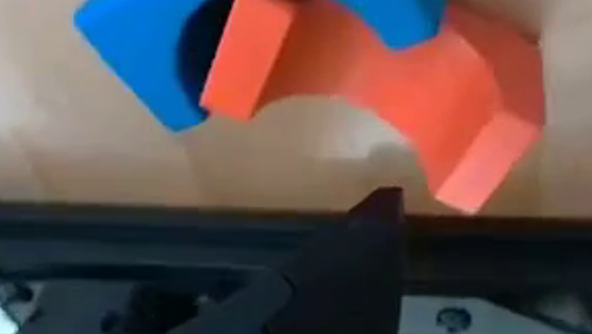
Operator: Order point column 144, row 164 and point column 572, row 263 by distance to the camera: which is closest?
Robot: point column 572, row 263
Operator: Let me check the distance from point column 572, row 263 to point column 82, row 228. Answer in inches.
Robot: 5.1
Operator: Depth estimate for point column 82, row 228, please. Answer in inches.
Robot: 7.6
